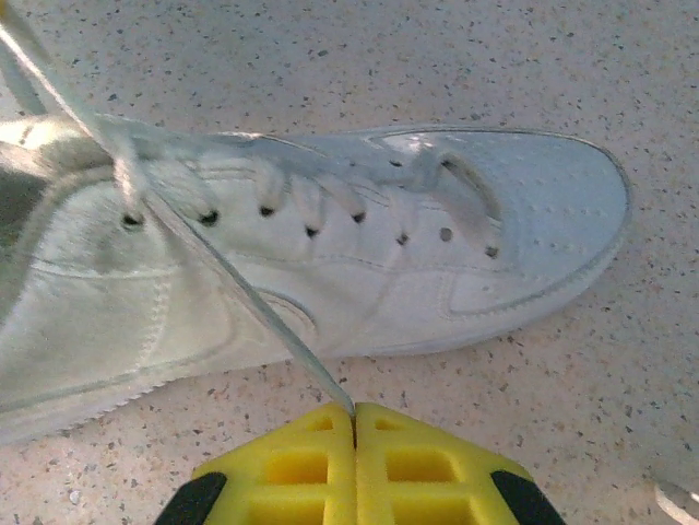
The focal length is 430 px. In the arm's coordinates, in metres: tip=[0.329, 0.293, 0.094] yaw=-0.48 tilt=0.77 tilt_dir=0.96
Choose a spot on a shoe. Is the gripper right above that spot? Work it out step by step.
Shoe: at (416, 240)
Spot straight below the gripper: (330, 415)
Gap right in the picture: about 0.018 m
Gap up in the picture: about 0.048 m
Picture right, in the arm's axes = (cos(yaw), sin(yaw)) = (cos(-0.48), sin(-0.48)) = (0.887, -0.462)
Picture up, in the arm's axes = (-sin(yaw), cos(yaw)) = (0.462, 0.887)
Move = gap right * picture right + gap up * picture up = 0.018 * (0.887, -0.462) + 0.048 * (0.462, 0.887) = (0.038, 0.034) m
Goal = tip + move = (0.329, 0.293) + (0.038, 0.034) = (0.367, 0.327) m
Length of the move = sqrt(0.038^2 + 0.034^2) = 0.051 m
Lined up (within 0.02 m)? 0.051 >= 0.02, so no
